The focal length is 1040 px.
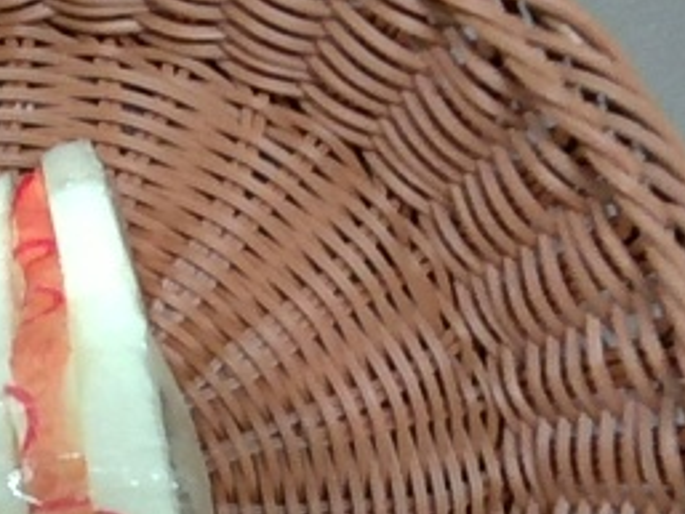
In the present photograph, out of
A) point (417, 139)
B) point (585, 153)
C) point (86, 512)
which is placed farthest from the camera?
point (417, 139)

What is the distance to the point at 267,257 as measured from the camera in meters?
0.23

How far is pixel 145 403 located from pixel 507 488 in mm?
111

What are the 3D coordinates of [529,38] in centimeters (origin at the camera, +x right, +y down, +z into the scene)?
(3.1, -3.7, 19.7)

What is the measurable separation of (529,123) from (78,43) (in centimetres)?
9.5

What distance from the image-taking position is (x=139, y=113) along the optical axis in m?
0.23

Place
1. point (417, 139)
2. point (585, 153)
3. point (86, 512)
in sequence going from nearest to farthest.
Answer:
point (86, 512) < point (585, 153) < point (417, 139)

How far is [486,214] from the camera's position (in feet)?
0.73

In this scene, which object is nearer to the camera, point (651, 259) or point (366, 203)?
point (651, 259)

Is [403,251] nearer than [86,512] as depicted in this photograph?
No

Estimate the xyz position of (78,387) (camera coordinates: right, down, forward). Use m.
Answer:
(-0.041, 0.020, 0.158)

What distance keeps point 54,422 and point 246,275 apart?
0.272 ft

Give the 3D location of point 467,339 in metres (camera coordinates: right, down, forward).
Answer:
(0.027, 0.019, 0.240)

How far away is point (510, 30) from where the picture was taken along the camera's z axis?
0.20 metres

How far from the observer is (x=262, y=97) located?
233 millimetres

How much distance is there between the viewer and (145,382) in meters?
0.16

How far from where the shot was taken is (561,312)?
0.724 ft

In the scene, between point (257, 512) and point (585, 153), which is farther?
point (257, 512)

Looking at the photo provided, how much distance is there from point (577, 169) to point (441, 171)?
3.2 centimetres

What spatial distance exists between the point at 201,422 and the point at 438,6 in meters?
0.10

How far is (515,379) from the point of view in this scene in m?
0.23

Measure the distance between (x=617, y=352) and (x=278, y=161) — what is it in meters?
0.08

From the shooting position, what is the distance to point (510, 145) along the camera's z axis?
0.692ft
